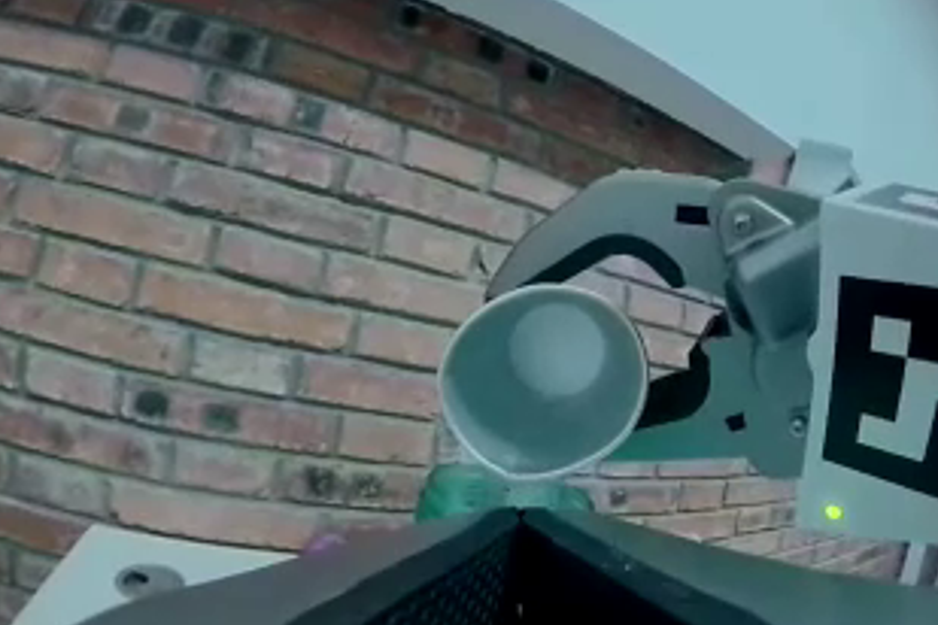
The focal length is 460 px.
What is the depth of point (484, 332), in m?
0.17
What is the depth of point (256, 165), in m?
0.46
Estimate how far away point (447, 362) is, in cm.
16.8
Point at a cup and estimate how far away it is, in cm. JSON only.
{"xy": [538, 380], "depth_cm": 18.7}
